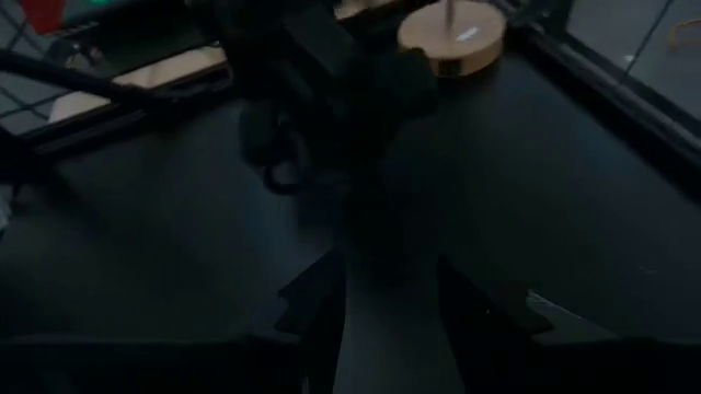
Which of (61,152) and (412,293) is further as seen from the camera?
(61,152)

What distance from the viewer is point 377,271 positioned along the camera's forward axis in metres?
0.33

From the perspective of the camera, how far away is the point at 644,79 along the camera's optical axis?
1525 millimetres

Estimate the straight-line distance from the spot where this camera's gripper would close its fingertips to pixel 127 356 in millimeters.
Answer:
81

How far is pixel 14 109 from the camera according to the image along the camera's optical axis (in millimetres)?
563

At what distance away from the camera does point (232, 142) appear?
47.4 centimetres

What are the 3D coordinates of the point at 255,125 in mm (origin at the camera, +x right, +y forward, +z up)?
(-93, 338, 69)

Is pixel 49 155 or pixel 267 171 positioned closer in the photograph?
pixel 267 171

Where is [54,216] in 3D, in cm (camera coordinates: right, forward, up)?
(-38.7, 45.4, -2.3)

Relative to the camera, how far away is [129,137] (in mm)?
526

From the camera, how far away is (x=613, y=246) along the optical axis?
11.81 inches

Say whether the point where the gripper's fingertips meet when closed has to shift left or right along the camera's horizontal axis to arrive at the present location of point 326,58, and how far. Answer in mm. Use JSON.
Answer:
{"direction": "left", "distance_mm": 25}

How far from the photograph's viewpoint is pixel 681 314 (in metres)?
0.26

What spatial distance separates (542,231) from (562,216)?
2.6 cm

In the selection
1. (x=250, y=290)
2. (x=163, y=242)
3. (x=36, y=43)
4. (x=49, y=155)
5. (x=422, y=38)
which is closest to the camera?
(x=250, y=290)

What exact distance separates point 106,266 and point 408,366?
0.34 meters

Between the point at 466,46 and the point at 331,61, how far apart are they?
1.077ft

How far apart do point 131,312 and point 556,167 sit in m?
0.45

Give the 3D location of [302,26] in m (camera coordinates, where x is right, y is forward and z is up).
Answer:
(-0.028, 0.192, 0.093)

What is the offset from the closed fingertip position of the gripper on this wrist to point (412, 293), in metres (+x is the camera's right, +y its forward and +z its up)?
(0.041, 0.200, -0.065)

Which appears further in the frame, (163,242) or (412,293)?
(163,242)

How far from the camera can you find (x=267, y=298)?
33.2cm

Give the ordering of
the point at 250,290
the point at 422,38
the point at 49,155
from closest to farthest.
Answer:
1. the point at 250,290
2. the point at 422,38
3. the point at 49,155

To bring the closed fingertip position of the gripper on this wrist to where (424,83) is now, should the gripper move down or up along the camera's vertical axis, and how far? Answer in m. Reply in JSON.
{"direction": "up", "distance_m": 0.113}

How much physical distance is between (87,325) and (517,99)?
52.8 cm

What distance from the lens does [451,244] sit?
12.96 inches

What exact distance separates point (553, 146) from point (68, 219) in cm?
58.3
